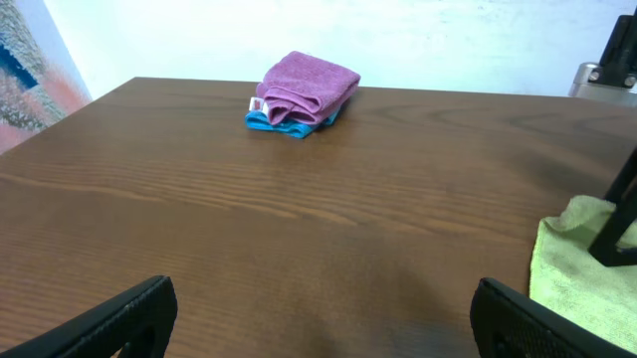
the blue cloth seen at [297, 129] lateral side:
left
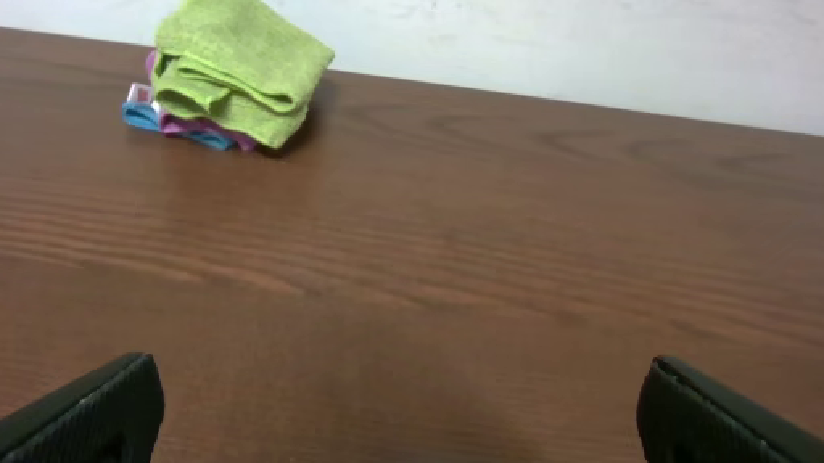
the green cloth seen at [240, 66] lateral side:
left
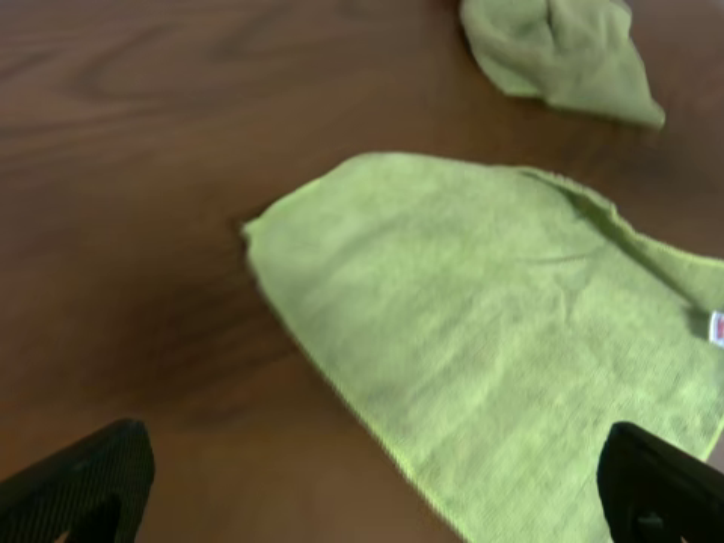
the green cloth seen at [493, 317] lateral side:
right
